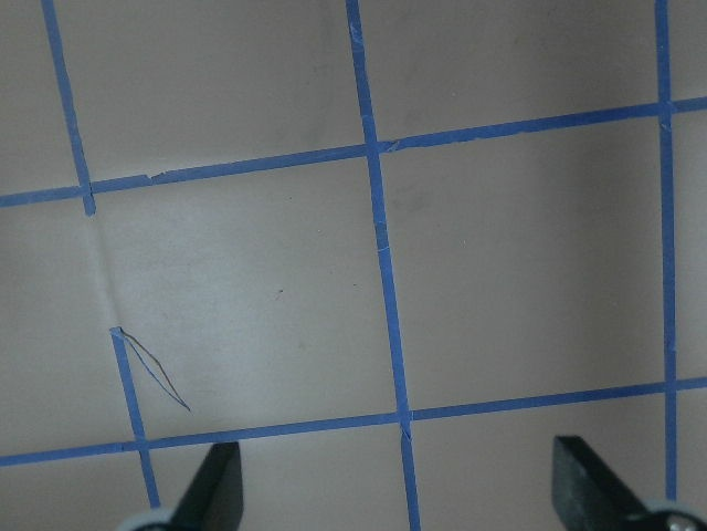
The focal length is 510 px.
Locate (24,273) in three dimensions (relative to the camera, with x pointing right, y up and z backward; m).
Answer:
(-0.293, -0.007, -0.453)

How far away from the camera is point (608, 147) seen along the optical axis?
42.0 centimetres

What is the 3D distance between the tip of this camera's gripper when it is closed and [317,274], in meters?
0.29

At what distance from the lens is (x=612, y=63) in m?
0.41

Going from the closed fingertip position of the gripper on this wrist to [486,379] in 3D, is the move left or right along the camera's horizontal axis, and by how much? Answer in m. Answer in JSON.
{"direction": "right", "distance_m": 0.105}

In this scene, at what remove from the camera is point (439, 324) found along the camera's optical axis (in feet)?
1.48

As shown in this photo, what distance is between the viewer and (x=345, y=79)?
41.5 cm

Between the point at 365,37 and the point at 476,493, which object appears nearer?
the point at 365,37

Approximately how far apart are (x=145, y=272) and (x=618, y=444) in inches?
17.79

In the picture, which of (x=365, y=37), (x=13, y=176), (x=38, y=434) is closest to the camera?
(x=365, y=37)

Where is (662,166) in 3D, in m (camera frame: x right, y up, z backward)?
(0.252, 0.081, -0.421)

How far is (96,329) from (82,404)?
0.248 feet

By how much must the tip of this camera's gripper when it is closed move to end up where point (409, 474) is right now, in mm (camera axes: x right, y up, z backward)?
(38, -136, -319)

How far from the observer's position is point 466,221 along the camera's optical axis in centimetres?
43.4

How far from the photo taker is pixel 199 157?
16.93 inches

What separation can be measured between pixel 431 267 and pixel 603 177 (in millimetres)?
159

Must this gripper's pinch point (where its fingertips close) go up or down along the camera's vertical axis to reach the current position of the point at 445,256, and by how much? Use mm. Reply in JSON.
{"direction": "up", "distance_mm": 66}

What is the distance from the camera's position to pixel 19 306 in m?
0.46

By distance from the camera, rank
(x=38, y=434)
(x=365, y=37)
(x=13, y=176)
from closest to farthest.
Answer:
(x=365, y=37) < (x=13, y=176) < (x=38, y=434)

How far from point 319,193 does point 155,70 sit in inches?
6.53

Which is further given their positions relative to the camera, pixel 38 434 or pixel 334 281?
pixel 38 434

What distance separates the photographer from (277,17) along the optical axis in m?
0.41

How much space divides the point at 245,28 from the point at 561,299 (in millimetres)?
346

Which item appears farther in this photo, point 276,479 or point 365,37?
point 276,479

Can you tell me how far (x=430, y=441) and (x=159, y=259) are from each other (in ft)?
0.96

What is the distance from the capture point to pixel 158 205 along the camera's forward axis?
1.438 feet

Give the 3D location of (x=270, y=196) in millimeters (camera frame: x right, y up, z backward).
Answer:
(-72, 58, -434)
